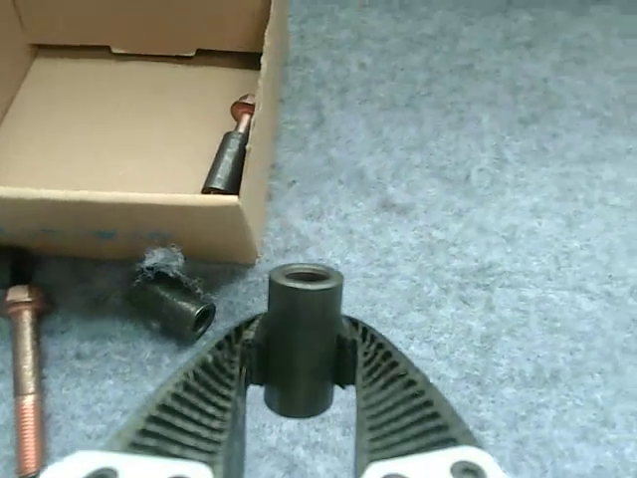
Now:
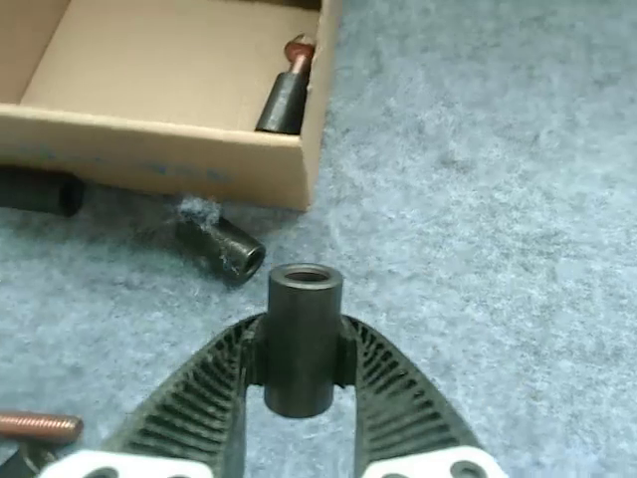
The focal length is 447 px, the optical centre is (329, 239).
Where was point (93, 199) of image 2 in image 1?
[46, 268]
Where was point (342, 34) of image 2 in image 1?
[283, 91]
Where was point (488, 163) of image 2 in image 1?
[425, 203]
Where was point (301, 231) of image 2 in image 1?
[250, 284]
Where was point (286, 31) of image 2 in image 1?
[232, 92]
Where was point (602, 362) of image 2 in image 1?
[542, 386]
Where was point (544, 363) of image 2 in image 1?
[488, 393]
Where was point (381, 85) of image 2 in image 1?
[322, 137]
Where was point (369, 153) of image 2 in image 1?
[314, 203]
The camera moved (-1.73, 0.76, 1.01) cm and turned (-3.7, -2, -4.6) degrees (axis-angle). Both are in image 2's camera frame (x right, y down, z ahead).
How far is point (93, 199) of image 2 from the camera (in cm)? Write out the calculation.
In image 1: (46, 268)
Lens distortion: small
Without the rotation = (46, 268) rotated by (3.7, 2, 4.6) degrees = (67, 217)
Parallax in x = 67 - 93 = -26 px
Pixels from centre = 67 - 329 = -262 px
Depth = (focal length * move right - pixels from centre * move ahead) / parallax = (447 * (-1.73) - (-262) * 1.01) / (-26) = (-773.31 - (-264.62)) / (-26) = -508.69 / (-26) = 19.6 cm
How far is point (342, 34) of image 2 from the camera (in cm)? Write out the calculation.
In image 1: (283, 91)
Lens distortion: small
Without the rotation = (283, 91) rotated by (3.7, 2, 4.6) degrees = (311, 56)
Parallax in x = 311 - 342 = -31 px
Pixels from centre = 311 - 329 = -18 px
Depth = (focal length * move right - pixels from centre * move ahead) / parallax = (447 * (-1.73) - (-18) * 1.01) / (-31) = (-773.31 - (-18.18)) / (-31) = -755.13 / (-31) = 24.4 cm
